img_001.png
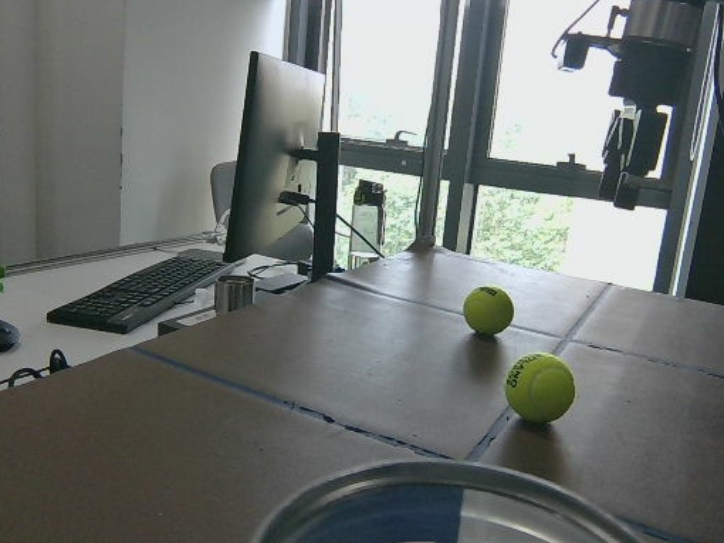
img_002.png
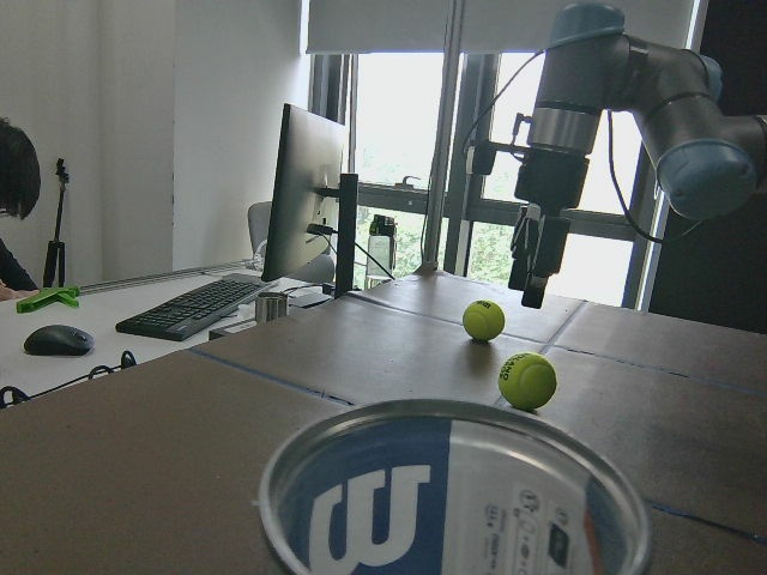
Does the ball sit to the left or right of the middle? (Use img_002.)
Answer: Right.
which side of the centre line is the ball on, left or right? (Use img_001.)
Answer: Right.
